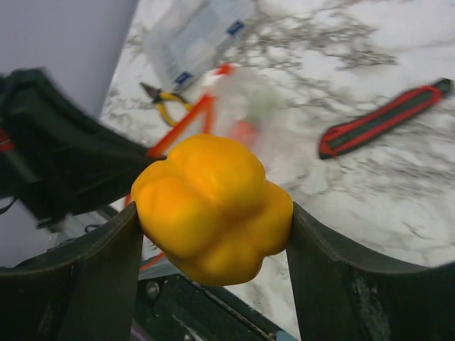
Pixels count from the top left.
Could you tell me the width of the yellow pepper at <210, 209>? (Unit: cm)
about 5.7 centimetres
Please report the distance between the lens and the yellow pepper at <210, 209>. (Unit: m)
about 0.113 metres
